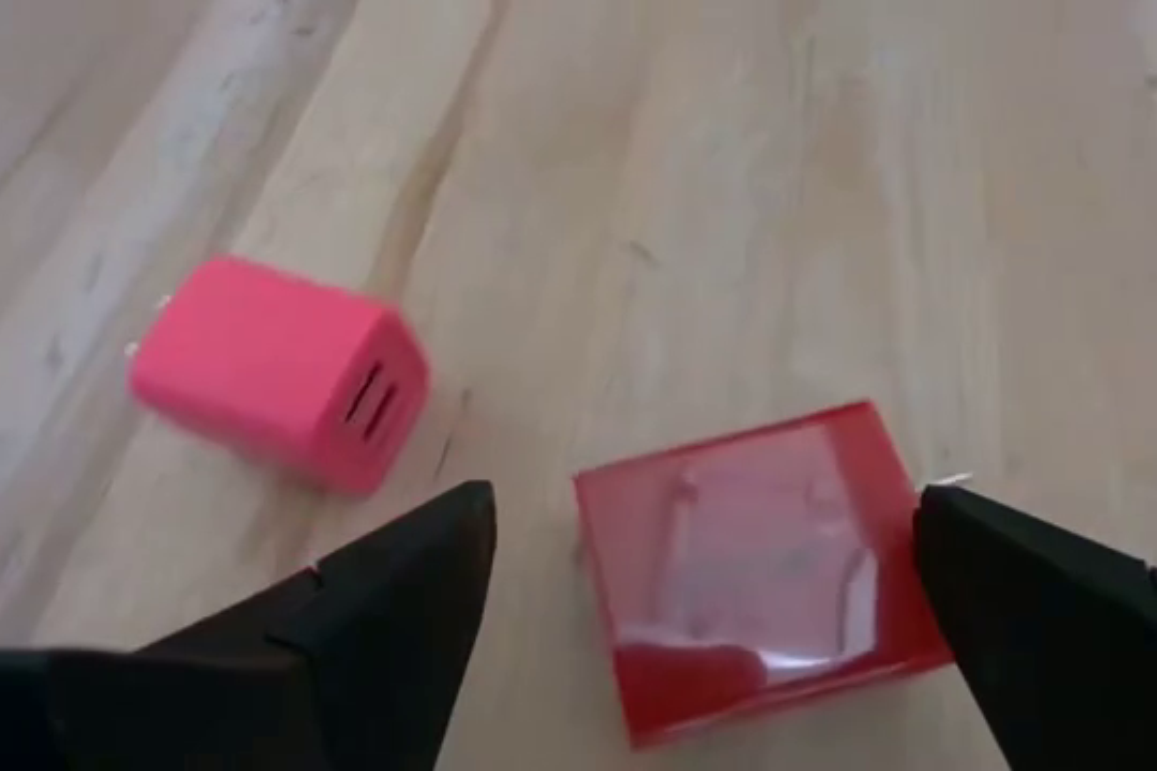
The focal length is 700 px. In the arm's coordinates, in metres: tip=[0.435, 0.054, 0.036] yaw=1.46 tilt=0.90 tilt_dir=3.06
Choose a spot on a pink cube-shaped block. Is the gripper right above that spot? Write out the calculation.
Pink cube-shaped block: at (277, 375)
Spot straight below the gripper: (699, 512)
Error right in the image ≈ -0.071 m
Error up in the image ≈ 0.022 m
Image right, in the arm's axes = (cos(yaw), sin(yaw)) = (cos(1.46), sin(1.46)) = (0.111, 0.994)
Image up, in the arm's axes = (-sin(yaw), cos(yaw)) = (-0.994, 0.111)
Move = error right * image right + error up * image up = -0.071 * (0.111, 0.994) + 0.022 * (-0.994, 0.111) = (-0.030, -0.068) m
Target = tip + move = (0.435, 0.054) + (-0.030, -0.068) = (0.405, -0.014) m
Distance to move = sqrt((-0.030)^2 + (-0.068)^2) = 0.074 m
Lined up (within 0.02 m)? 0.074 >= 0.02, so no
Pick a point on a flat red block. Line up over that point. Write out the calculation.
Flat red block: at (759, 568)
Spot straight below the gripper: (699, 512)
Error right in the image ≈ 0.008 m
Error up in the image ≈ -0.009 m
Image right, in the arm's axes = (cos(yaw), sin(yaw)) = (cos(1.46), sin(1.46)) = (0.111, 0.994)
Image up, in the arm's axes = (-sin(yaw), cos(yaw)) = (-0.994, 0.111)
Move = error right * image right + error up * image up = 0.008 * (0.111, 0.994) + (-0.009) * (-0.994, 0.111) = (0.010, 0.007) m
Target = tip + move = (0.435, 0.054) + (0.010, 0.007) = (0.445, 0.061) m
Distance to move = sqrt(0.010^2 + 0.007^2) = 0.012 m
Already lined up (within 0.02 m)? 0.012 < 0.02, so yes
